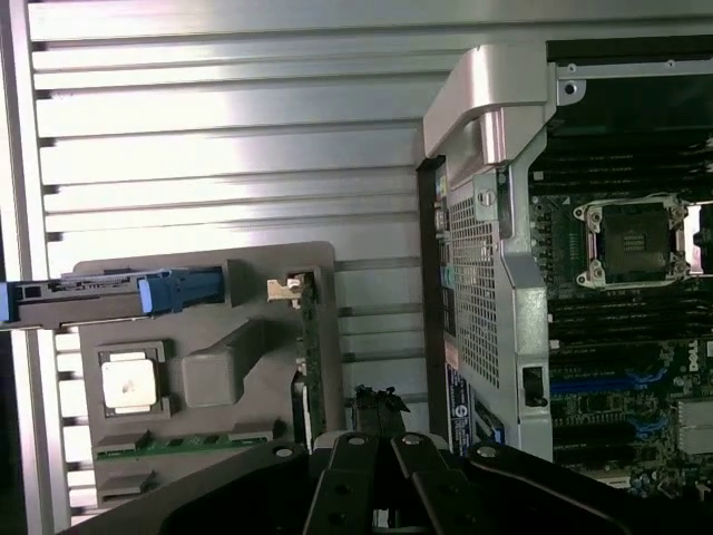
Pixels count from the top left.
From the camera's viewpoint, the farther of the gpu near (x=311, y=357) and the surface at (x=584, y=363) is the surface at (x=584, y=363).
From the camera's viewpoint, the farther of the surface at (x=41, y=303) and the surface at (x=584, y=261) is the surface at (x=584, y=261).
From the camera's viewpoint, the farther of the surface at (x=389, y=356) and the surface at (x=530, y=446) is the surface at (x=389, y=356).
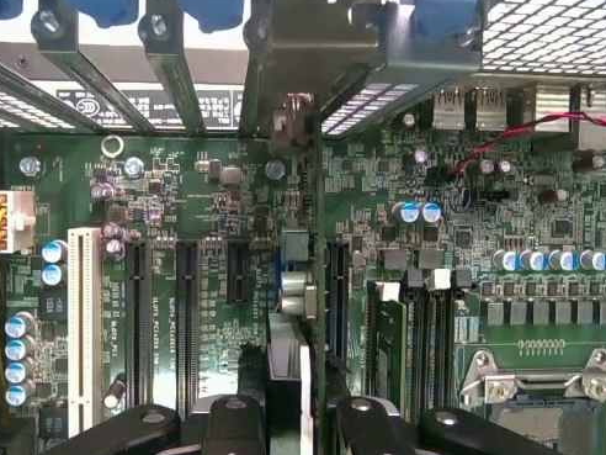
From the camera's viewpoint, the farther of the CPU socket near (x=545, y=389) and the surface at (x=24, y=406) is the CPU socket near (x=545, y=389).
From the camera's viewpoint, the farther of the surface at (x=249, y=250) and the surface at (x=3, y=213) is the surface at (x=249, y=250).
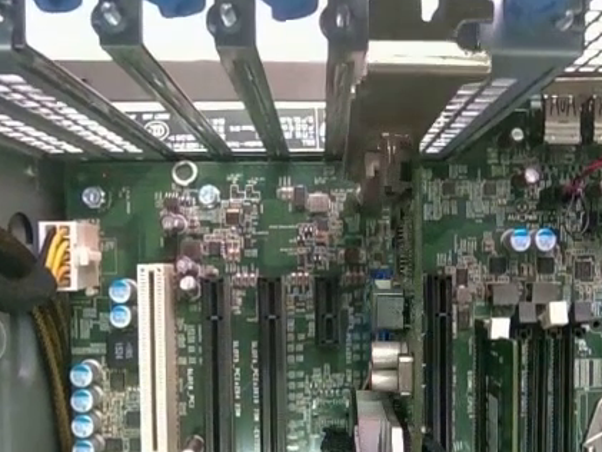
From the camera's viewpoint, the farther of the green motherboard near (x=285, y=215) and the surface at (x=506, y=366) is the green motherboard near (x=285, y=215).
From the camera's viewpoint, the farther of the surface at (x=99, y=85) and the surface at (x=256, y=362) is the surface at (x=256, y=362).
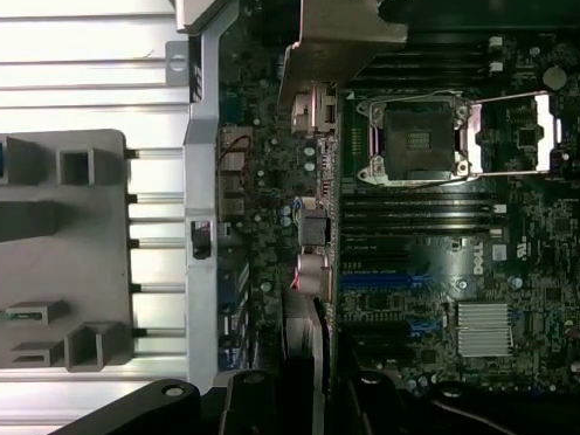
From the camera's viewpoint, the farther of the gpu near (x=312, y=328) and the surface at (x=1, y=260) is the surface at (x=1, y=260).
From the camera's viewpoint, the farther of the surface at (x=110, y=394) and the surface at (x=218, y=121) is the surface at (x=110, y=394).
